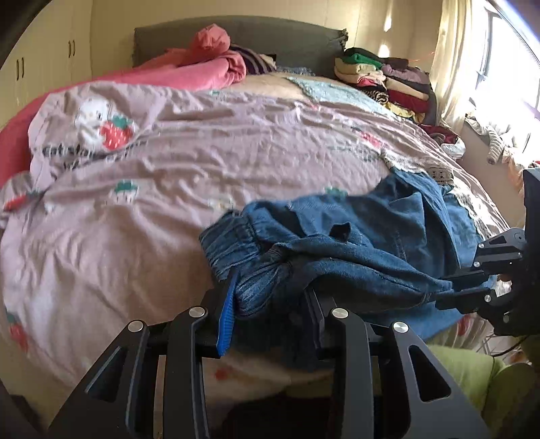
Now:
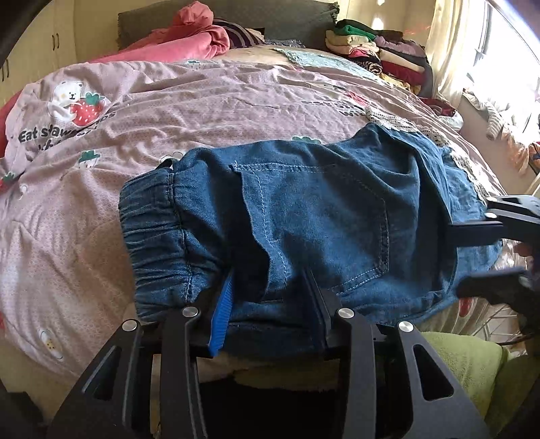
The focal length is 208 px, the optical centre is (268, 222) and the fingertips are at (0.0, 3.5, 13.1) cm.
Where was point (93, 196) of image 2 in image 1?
[149, 236]
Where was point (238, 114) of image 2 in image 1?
[274, 160]
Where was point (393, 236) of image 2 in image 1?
[408, 276]
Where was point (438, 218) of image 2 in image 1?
[444, 254]
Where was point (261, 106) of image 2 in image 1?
[292, 152]
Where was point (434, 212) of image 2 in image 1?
[441, 249]
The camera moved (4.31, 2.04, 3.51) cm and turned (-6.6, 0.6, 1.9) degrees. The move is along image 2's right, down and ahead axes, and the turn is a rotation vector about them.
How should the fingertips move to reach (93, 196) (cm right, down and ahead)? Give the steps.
In image 1: (149, 236)
Lens distortion: too large to triangulate
Depth by eye ≈ 13.9 cm
Right of the camera ≈ -15.9 cm
Down from the camera ≈ -2.4 cm
Offset = (right, down, depth) − fingertips = (-15.9, -2.4, 13.9) − (0.0, 3.5, 13.1) = (-15.9, -5.9, 0.8) cm
Between the fingers? no
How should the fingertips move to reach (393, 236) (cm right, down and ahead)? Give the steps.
In image 1: (408, 276)
Lens distortion: too large to triangulate
Depth by eye ≈ 13.9 cm
Right of the camera ≈ 9.6 cm
Down from the camera ≈ 1.1 cm
Offset = (right, down, depth) − fingertips = (9.6, 1.1, 13.9) − (0.0, 3.5, 13.1) = (9.6, -2.4, 0.8) cm
Between the fingers? no
